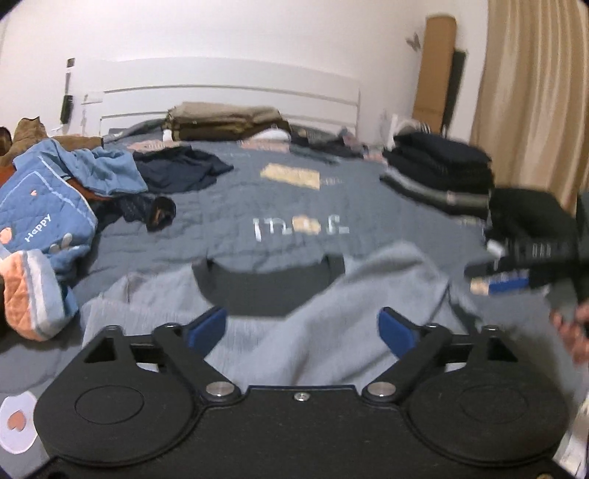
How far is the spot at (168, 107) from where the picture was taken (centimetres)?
About 137.4 centimetres
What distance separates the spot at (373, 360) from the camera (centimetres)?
About 25.1 centimetres
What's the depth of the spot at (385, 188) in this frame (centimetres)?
About 92.6 centimetres
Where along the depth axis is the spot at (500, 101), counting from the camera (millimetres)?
About 1245 millimetres
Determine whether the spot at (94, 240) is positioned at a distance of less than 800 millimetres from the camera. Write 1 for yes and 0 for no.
1
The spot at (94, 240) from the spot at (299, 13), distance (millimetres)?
About 1884 millimetres
